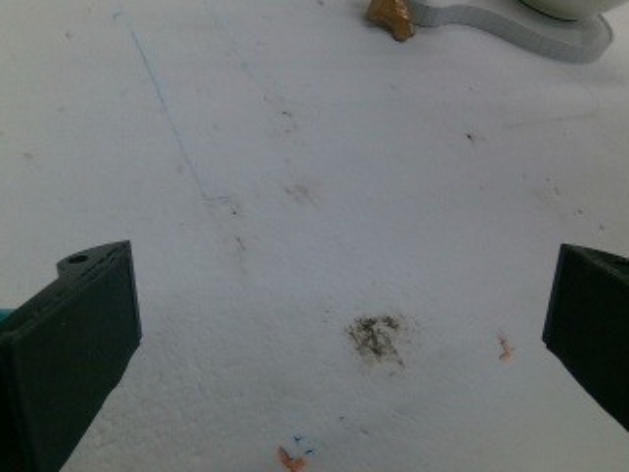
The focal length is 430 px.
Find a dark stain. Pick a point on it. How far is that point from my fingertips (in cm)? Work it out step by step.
Where the fingertips would meet: pixel (335, 264), depth ~ 11.4 cm
Dark stain: pixel (374, 335), depth ~ 16.1 cm
Ahead = object depth - fingertip depth = 16.1 - 11.4 = 4.7 cm
Right of the fingertips ~ 1.9 cm
Down from the fingertips ~ 3.0 cm
Straight-line distance = sqrt(ahead**2 + right**2 + down**2) = sqrt(4.7**2 + 1.9**2 + 3.0**2) = 5.9 cm
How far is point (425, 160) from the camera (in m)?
0.234
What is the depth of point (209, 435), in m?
0.127
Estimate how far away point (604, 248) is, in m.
0.228
